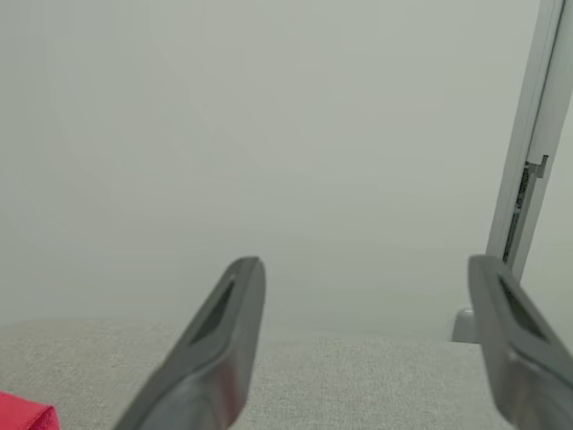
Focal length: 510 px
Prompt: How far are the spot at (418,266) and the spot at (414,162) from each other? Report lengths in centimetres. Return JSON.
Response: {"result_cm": 16.2}

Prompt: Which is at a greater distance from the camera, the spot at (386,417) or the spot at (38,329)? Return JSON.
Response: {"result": "spot at (38,329)"}

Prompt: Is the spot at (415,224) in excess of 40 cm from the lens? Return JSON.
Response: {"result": true}

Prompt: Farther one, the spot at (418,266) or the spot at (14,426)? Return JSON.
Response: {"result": "spot at (418,266)"}

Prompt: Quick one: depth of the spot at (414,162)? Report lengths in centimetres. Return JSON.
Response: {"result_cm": 71.1}

